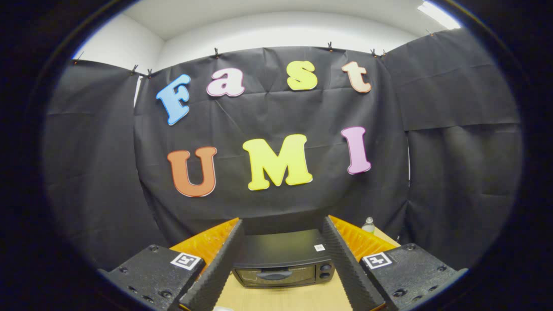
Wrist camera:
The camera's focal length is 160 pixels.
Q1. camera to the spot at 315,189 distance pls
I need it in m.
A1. Around 0.849 metres.

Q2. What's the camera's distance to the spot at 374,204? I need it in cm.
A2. 86.4 centimetres from the camera.

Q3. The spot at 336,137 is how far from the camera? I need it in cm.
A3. It's roughly 89.6 centimetres from the lens.

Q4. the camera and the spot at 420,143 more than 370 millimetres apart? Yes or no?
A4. yes

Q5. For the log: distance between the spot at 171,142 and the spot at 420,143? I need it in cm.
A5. I'd say 157.6 centimetres.

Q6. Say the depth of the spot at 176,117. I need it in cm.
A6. The depth is 84.3 centimetres.

